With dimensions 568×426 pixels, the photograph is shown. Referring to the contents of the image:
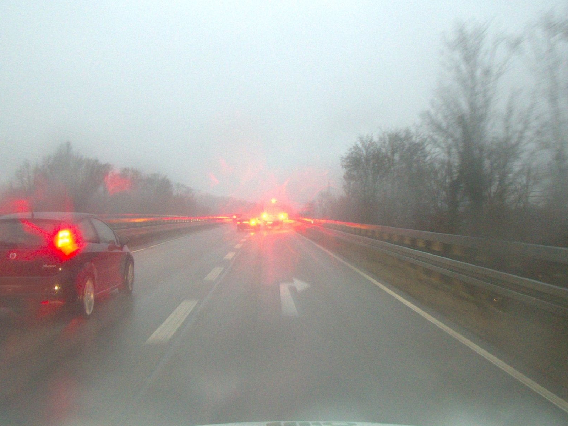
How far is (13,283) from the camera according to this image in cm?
628

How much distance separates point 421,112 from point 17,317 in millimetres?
19144

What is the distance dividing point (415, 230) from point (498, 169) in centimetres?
737

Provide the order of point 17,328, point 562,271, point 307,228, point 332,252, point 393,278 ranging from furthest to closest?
point 307,228, point 332,252, point 393,278, point 562,271, point 17,328

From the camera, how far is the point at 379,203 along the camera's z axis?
41.7m

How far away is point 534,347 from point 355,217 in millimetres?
38665

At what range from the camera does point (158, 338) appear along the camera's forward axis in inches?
273

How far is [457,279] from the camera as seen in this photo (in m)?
11.2

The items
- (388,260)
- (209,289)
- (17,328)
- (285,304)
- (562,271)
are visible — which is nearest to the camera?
(17,328)

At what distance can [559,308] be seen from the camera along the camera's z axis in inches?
254

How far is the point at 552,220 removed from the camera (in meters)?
16.3

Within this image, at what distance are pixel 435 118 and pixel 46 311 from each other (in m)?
18.2

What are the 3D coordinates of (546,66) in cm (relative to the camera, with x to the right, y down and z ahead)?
(780, -415, 1707)

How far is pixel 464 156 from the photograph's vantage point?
68.8 feet

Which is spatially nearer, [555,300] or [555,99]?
[555,300]

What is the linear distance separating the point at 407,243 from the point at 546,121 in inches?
232

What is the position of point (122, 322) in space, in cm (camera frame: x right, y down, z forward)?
(-216, 140, 765)

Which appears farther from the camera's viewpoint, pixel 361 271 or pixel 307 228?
pixel 307 228

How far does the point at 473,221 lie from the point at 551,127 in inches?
174

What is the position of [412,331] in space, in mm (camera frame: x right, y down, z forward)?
(1647, 1451, 7369)

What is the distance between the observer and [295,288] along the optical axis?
1156 cm

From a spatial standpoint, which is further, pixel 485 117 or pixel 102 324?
pixel 485 117

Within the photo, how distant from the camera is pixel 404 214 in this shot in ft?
117
